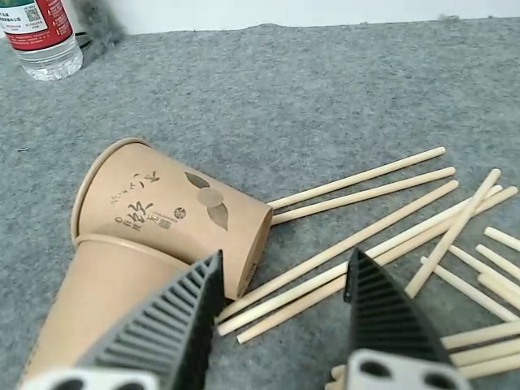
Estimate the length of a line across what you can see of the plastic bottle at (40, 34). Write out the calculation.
Real span ≈ 5.7 cm
Edge pixels: (13, 46), (69, 23)
Span in the image = √((69 - 13)² + (46 - 23)²) = 61 px
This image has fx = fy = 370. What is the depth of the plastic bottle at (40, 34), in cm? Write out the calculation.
Depth = focal length × real span / span in the image = 370 × 5.7 / 61 = 34.6 cm
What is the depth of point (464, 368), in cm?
16.5
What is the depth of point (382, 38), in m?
0.360
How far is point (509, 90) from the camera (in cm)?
29.0
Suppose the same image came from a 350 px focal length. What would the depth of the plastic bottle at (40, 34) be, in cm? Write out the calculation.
Depth = focal length × real span / span in the image = 350 × 5.7 / 61 = 32.7 cm
